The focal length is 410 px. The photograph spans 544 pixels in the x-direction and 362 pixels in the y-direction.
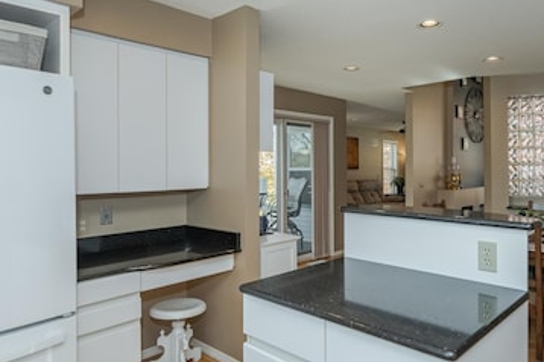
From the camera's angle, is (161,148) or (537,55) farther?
(537,55)

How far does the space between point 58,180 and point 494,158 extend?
4.88 metres

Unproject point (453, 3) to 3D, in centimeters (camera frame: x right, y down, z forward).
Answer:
(123, -120, 262)

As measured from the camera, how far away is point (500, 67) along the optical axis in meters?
4.28

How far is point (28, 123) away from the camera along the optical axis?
1.96m

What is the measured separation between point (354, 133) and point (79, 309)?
24.2 feet

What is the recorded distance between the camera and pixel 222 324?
307 centimetres

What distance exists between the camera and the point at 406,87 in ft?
18.0

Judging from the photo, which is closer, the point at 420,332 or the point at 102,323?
the point at 420,332

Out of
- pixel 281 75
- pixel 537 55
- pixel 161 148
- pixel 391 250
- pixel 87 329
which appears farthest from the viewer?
pixel 281 75

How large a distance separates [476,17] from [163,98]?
233 cm

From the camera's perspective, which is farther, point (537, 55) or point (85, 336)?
point (537, 55)

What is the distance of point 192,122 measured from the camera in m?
3.06

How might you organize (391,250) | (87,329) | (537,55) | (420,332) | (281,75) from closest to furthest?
(420,332)
(391,250)
(87,329)
(537,55)
(281,75)

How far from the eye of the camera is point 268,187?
18.9 ft

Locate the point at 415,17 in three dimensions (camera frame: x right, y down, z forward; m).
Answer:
(1.07, -1.21, 2.90)

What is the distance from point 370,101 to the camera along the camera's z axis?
21.6 ft

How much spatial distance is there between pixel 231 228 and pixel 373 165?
270 inches

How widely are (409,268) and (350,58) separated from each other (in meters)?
2.70

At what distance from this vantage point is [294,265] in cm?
337

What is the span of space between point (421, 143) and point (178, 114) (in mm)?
4010

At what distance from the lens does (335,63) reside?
4.22m

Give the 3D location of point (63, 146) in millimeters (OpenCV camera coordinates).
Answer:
(-969, -168, 2067)
